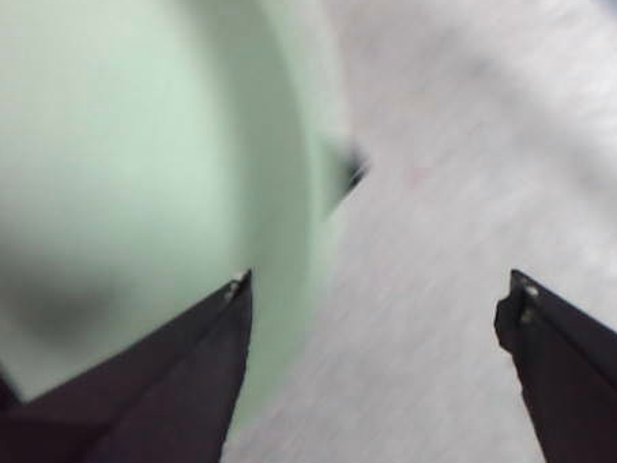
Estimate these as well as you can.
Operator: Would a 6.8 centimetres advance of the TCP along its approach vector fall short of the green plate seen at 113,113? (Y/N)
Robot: Y
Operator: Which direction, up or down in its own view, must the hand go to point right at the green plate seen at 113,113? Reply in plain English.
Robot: Nudge it up.
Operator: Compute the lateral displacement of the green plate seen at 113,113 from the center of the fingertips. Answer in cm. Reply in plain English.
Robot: That's 9.1 centimetres left.
